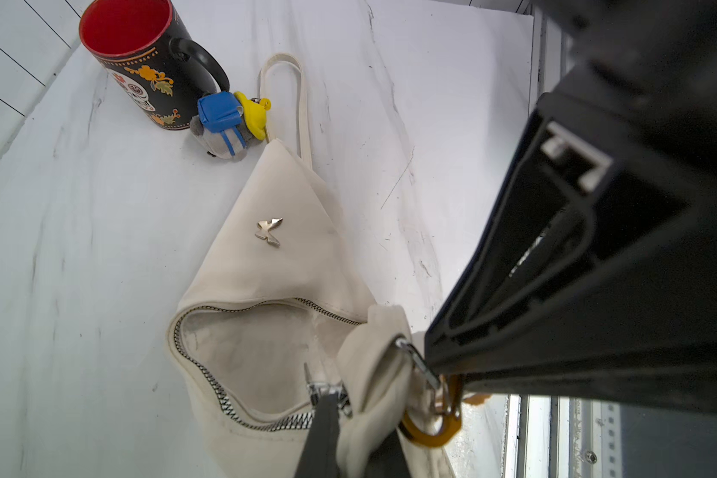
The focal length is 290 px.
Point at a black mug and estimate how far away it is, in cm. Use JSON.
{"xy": [133, 32], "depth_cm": 35.4}
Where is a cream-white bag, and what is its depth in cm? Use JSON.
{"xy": [253, 329], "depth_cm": 27.0}
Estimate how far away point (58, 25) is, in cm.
44.8
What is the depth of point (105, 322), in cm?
31.7
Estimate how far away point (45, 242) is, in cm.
34.3
